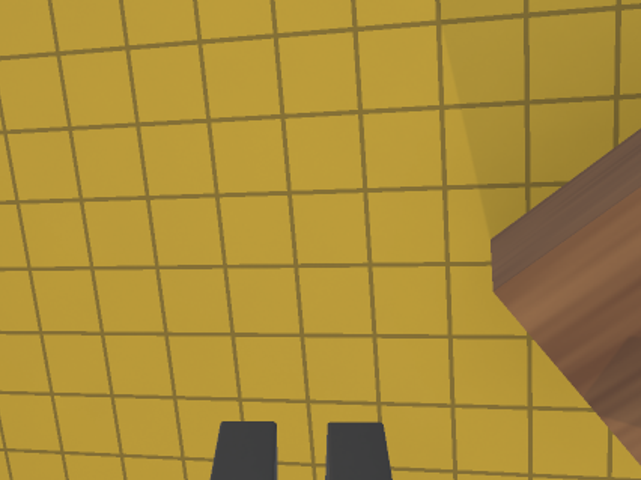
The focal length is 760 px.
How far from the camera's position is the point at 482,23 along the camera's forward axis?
6.58 inches

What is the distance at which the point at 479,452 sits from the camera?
19.7cm

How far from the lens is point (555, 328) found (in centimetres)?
14.6

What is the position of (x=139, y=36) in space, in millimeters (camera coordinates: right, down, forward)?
(-44, -50, 184)

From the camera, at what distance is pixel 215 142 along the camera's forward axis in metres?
0.19

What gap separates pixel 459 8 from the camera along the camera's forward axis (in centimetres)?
16.7

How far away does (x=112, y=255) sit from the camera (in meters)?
0.20

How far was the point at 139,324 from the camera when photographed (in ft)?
0.68

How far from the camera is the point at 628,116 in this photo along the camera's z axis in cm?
16.7

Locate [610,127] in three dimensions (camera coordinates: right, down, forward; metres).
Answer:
(0.064, -0.025, 0.168)

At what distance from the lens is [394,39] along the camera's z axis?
6.77 inches

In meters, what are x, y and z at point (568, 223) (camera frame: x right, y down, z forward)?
(0.048, -0.003, 0.148)
